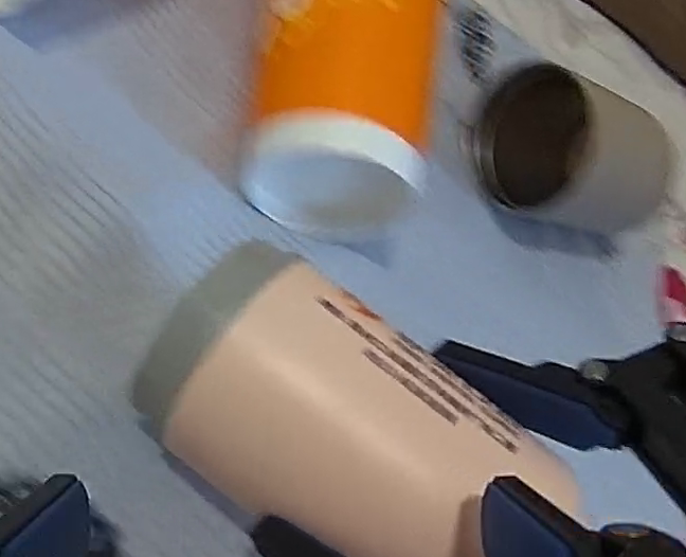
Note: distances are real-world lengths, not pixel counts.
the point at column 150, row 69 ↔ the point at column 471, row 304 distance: 0.171 m
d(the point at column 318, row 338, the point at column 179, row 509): 0.083 m
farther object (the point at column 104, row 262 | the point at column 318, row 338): The point at column 104, row 262
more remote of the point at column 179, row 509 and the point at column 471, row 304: The point at column 471, row 304
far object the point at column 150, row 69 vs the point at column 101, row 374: The point at column 150, row 69
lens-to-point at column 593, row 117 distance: 0.345 m
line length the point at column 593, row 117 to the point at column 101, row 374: 0.246 m
